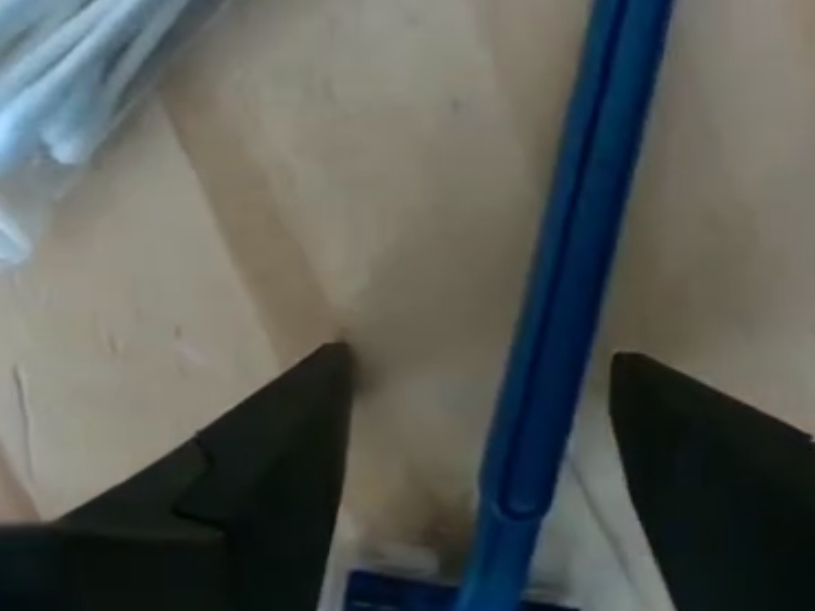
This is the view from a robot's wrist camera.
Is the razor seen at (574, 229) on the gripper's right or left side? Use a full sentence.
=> Relative to my fingers, the razor seen at (574, 229) is on my right.
